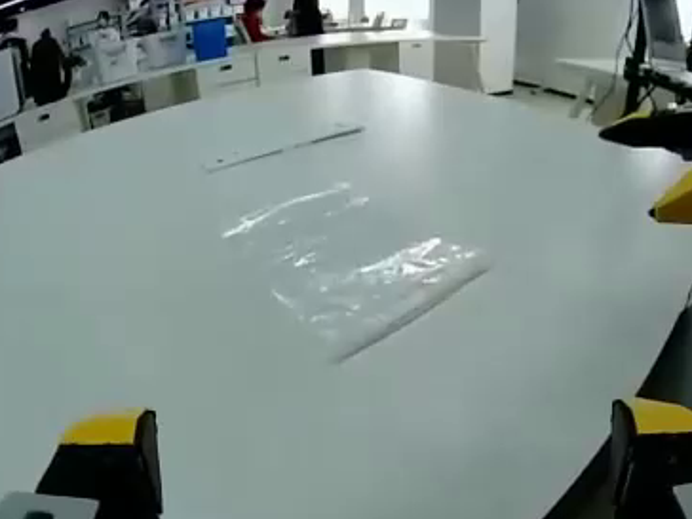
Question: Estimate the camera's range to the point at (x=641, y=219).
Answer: That's 38.8cm.

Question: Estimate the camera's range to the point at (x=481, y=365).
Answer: That's 25.2cm.

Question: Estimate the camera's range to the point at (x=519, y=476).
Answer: That's 18.2cm.

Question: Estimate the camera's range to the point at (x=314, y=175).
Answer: That's 52.6cm.

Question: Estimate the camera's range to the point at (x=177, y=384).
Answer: That's 25.2cm.

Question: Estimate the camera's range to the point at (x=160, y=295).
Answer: That's 33.3cm.

